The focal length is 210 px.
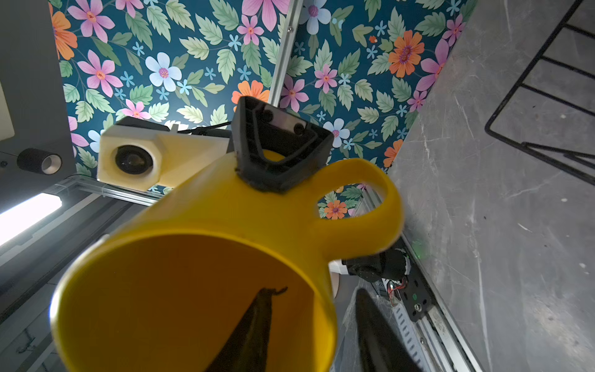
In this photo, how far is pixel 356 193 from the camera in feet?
2.528

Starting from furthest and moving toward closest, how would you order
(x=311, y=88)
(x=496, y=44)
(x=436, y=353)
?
(x=311, y=88), (x=496, y=44), (x=436, y=353)

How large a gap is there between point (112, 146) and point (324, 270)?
15.1 centimetres

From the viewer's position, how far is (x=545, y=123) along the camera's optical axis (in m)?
0.289

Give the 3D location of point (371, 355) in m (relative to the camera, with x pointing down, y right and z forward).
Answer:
(0.051, 0.018, 0.064)

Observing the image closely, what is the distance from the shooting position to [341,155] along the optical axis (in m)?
0.702

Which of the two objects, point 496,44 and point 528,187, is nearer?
point 528,187

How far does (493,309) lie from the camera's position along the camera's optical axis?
0.295 meters

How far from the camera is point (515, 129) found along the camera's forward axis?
0.326 meters

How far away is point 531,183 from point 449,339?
0.259 metres

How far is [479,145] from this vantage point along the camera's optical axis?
1.237 ft

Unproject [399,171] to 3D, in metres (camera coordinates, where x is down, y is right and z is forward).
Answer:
(-0.021, 0.247, 0.584)

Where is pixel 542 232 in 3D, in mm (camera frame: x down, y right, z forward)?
(64, 293, 264)

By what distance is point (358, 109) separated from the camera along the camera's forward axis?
25.03 inches

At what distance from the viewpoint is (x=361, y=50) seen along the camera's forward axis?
56.6 cm

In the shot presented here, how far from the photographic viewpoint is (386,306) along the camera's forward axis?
1.622 feet

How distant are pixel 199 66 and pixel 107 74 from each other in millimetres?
250

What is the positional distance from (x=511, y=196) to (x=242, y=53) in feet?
2.100

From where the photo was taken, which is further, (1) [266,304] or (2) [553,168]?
(2) [553,168]

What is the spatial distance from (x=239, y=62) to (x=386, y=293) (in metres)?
0.677

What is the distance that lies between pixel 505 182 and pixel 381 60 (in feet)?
1.378

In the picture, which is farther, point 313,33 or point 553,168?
point 313,33

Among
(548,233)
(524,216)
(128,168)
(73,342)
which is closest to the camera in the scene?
(73,342)
